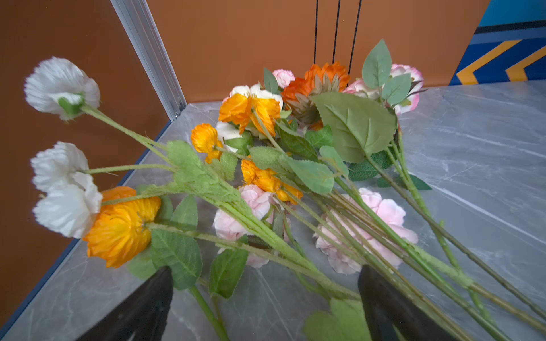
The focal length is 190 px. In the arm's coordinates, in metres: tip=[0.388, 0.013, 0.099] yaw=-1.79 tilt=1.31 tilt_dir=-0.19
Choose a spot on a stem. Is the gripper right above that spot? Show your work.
Stem: at (205, 308)
Spot straight below the gripper: (276, 321)
Gap right in the picture: about -0.057 m
Gap up in the picture: about 0.009 m
Picture right, in the arm's axes = (cos(yaw), sin(yaw)) = (cos(-1.79), sin(-1.79)) = (-0.217, -0.976)
Picture up, in the arm's axes = (-sin(yaw), cos(yaw)) = (0.976, -0.217)
Move = gap right * picture right + gap up * picture up = -0.057 * (-0.217, -0.976) + 0.009 * (0.976, -0.217) = (0.021, 0.054) m
New position = tip + move = (0.388, 0.013) + (0.021, 0.054) = (0.409, 0.067) m
Length of the move = sqrt(0.021^2 + 0.054^2) = 0.058 m
Lined up (within 0.02 m)? 0.058 >= 0.02, so no
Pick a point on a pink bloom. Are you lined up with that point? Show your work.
Pink bloom: at (285, 77)
Spot straight below the gripper: (276, 321)
Gap right in the picture: about 0.038 m
Gap up in the picture: about 0.321 m
Picture right, in the arm's axes = (cos(yaw), sin(yaw)) = (cos(-1.79), sin(-1.79)) = (-0.217, -0.976)
Picture up, in the arm's axes = (-sin(yaw), cos(yaw)) = (0.976, -0.217)
Move = gap right * picture right + gap up * picture up = 0.038 * (-0.217, -0.976) + 0.321 * (0.976, -0.217) = (0.305, -0.107) m
New position = tip + move = (0.388, 0.013) + (0.305, -0.107) = (0.693, -0.094) m
Length of the move = sqrt(0.305^2 + (-0.107)^2) = 0.323 m
Lined up (within 0.02 m)? 0.323 >= 0.02, so no
